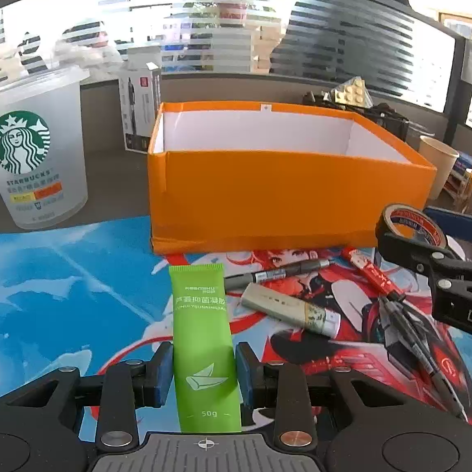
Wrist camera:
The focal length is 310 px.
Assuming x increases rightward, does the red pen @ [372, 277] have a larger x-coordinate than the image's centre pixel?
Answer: yes
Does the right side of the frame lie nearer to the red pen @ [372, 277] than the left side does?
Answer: yes
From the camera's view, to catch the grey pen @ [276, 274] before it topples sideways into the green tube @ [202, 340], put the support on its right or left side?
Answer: left
